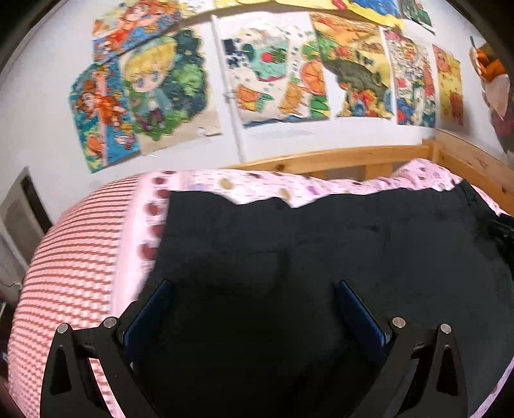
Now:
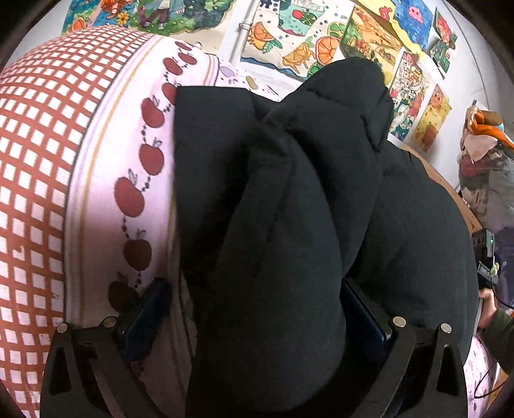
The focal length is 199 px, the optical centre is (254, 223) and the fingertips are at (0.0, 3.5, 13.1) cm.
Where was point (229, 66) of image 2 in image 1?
[200, 179]
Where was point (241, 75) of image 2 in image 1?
[215, 182]
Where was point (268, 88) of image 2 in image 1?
[250, 176]
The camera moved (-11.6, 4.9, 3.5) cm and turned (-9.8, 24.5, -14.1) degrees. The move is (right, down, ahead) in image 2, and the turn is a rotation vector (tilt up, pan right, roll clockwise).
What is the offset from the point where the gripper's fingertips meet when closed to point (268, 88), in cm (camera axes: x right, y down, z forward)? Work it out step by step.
In image 1: (250, 176)
Lens distortion: large, but it mostly cancels out here
Corrected for the turn = (250, 176) rotated by (9.8, -24.5, 14.1) degrees = (175, 120)
Disparity in x = 175 − 268 = -93 px
Pixels from centre = 175 − 254 = -79 px
Depth = (focal length × move right − pixels from centre × move ahead) ÷ disparity = (199 × (-11.6) − (-79) × 3.5) ÷ (-93) = (-2308.4 − (-276.5)) ÷ (-93) = -2031.9 ÷ (-93) = 21.8 cm
Right of the camera ≈ 1.9 cm
Down from the camera ≈ -17.9 cm
From the fingertips = (right, down, depth) − fingertips = (1.9, -17.9, 21.8) − (0.0, 3.5, 13.1) = (1.9, -21.4, 8.7) cm
Would closing now pinch that exact spot? no
